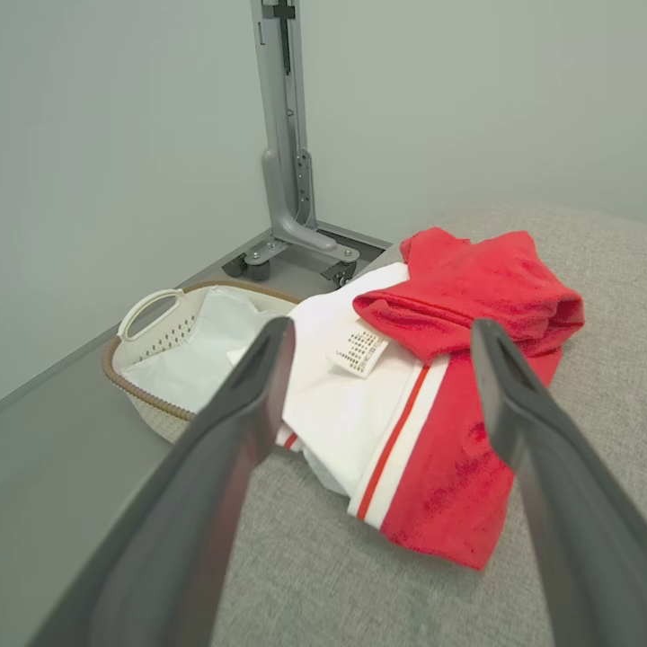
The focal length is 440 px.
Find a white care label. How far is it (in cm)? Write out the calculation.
Pixel: (358, 342)
Edge pixels: (342, 367), (368, 326)
Apparent span = sqrt((368 - 342)^2 + (367 - 326)^2) = 49 px
Actual span ≈ 2.6 cm
Distance from the camera = focal length * actual span / apparent span = 440 * 2.6 / 49 = 23.3 cm
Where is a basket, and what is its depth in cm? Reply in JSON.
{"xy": [163, 333], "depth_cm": 66.2}
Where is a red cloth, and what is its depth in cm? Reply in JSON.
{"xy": [487, 279], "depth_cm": 23.3}
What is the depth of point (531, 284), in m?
0.229
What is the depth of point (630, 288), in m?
0.319
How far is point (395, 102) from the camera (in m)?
0.781
